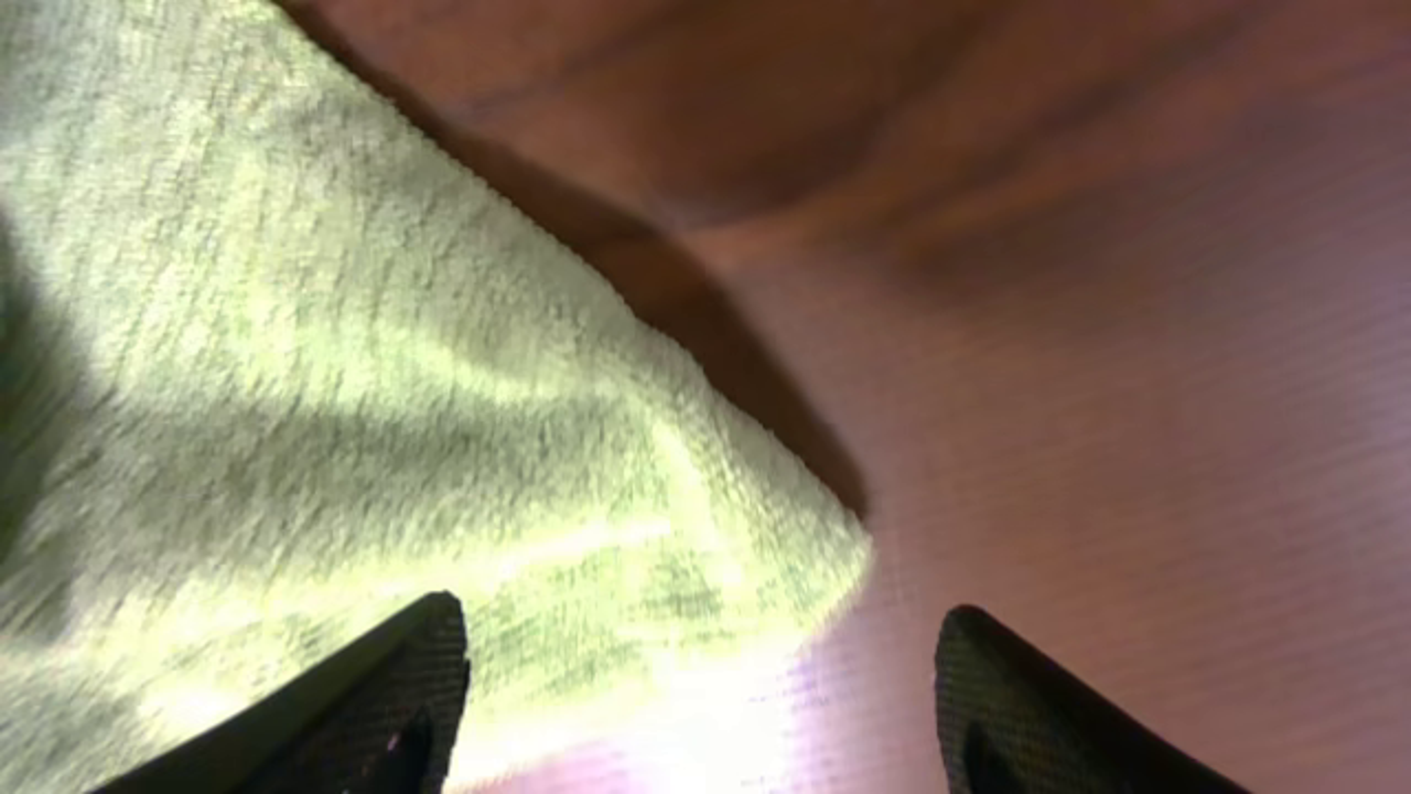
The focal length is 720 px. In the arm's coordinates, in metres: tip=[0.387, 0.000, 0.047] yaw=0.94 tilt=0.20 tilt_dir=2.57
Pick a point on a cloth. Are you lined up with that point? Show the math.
Cloth: pixel (331, 398)
Where the gripper would land: (702, 538)
Gap right in the image ~ -0.072 m
Gap up in the image ~ 0.023 m
Image right, in the arm's axes = (cos(yaw), sin(yaw)) = (cos(0.94), sin(0.94)) = (0.590, 0.808)
Image up, in the arm's axes = (-sin(yaw), cos(yaw)) = (-0.808, 0.590)
Move = gap right * image right + gap up * image up = -0.072 * (0.590, 0.808) + 0.023 * (-0.808, 0.590) = (-0.061, -0.045) m
Goal = tip + move = (0.387, 0.000) + (-0.061, -0.045) = (0.326, -0.045) m
Length of the move = sqrt((-0.061)**2 + (-0.045)**2) = 0.076 m
Lined up (within 0.02 m)? 0.076 >= 0.02, so no
